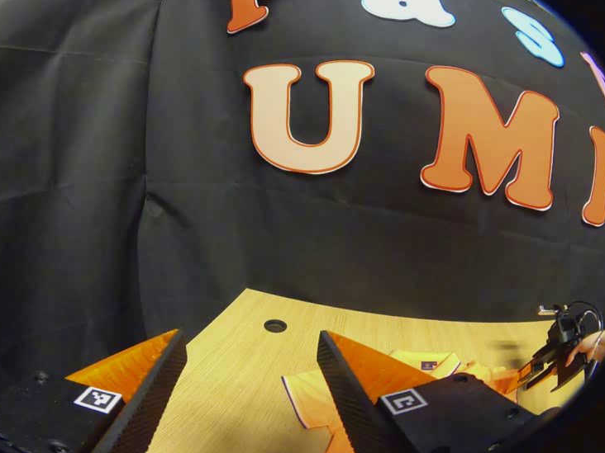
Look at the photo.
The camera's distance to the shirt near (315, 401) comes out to three hundred sixty-two millimetres.
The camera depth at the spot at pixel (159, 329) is seven hundred fifteen millimetres.
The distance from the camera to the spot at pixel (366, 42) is four hundred forty-five millimetres.
